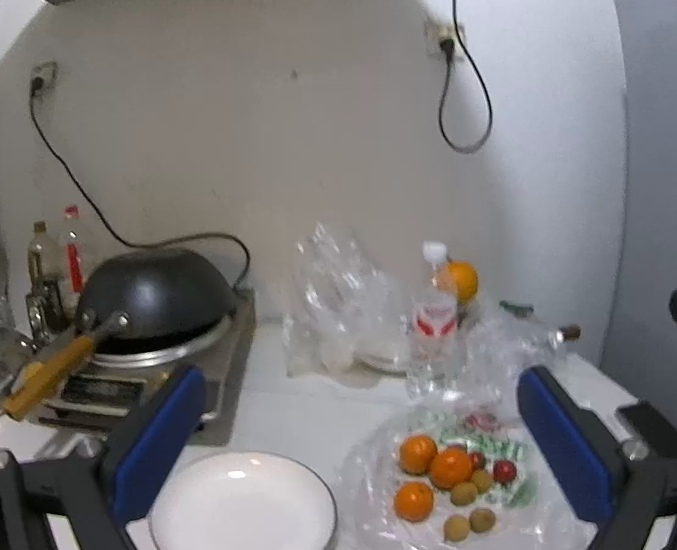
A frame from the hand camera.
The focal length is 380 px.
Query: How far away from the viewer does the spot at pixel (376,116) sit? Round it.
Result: Somewhere near 29 inches.
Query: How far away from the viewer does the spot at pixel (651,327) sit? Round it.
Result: Somewhere near 22 inches.
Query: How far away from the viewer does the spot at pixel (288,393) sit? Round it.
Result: Somewhere near 22 inches.
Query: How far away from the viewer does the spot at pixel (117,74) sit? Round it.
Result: Somewhere near 26 inches.
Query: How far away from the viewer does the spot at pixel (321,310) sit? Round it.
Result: Somewhere near 21 inches.
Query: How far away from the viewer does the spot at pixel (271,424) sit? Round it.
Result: Somewhere near 19 inches.
